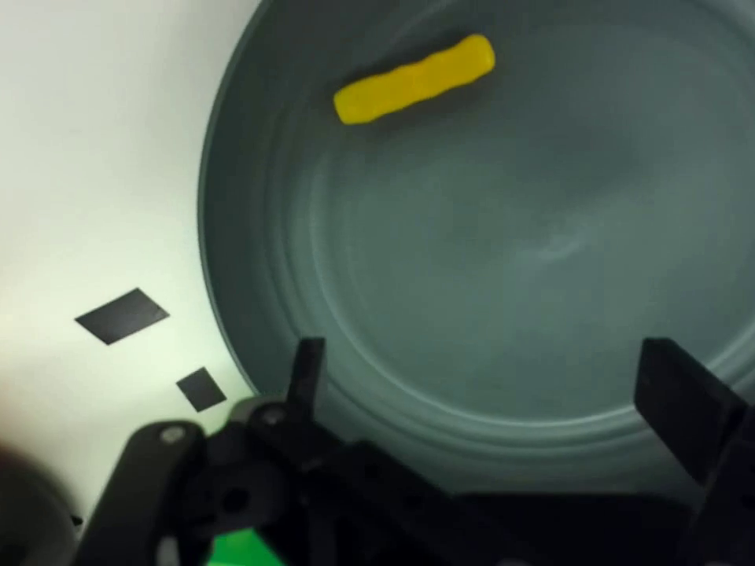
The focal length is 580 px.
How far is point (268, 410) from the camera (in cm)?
11.6
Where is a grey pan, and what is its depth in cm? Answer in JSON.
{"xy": [569, 196], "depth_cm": 21.5}
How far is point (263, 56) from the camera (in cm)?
17.3
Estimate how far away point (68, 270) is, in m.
0.249
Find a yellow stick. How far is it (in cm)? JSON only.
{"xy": [415, 79], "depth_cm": 18.9}
